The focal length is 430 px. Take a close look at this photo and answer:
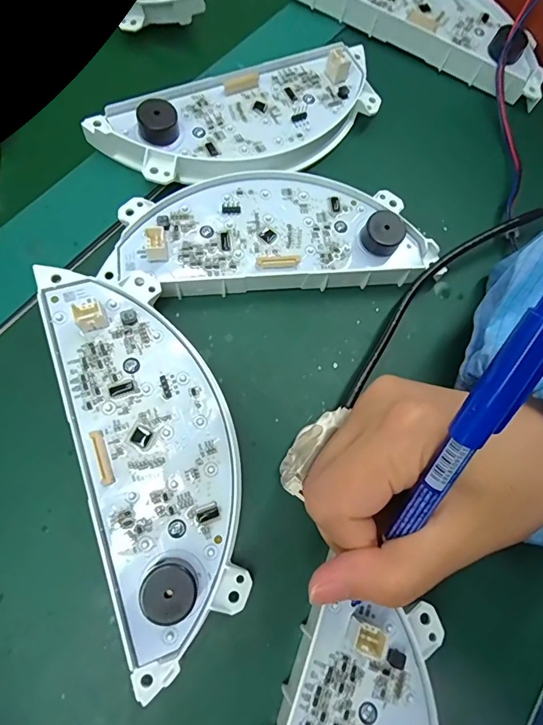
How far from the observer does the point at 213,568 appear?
0.173 metres

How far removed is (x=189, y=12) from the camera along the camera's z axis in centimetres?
28.2

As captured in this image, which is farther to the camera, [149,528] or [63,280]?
[63,280]

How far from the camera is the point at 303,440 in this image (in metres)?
0.196

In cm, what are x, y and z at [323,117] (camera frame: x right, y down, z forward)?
(3.1, -14.6, 25.3)

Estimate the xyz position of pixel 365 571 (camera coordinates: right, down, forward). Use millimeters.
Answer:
(31, 68, 139)

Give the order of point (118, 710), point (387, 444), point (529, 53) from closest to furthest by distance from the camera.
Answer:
point (387, 444)
point (118, 710)
point (529, 53)

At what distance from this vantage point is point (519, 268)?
0.186m

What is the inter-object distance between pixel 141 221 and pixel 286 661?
0.215 metres

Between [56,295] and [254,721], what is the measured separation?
7.83 inches

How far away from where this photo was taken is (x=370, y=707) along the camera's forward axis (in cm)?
16.4

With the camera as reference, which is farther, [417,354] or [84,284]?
[417,354]

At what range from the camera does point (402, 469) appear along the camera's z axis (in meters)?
0.138

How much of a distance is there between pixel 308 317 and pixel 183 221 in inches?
3.23

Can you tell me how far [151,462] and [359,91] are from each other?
249mm

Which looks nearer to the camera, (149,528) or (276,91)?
(149,528)

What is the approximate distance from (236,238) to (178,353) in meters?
0.071

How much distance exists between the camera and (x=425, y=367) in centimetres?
22.9

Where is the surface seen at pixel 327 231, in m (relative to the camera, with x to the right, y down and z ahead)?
(0.030, -0.071, 0.230)

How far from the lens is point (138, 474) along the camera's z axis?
17.8 cm

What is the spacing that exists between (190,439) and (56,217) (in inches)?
5.73

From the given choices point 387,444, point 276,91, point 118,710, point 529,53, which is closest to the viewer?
point 387,444

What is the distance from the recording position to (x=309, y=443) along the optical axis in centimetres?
19.5
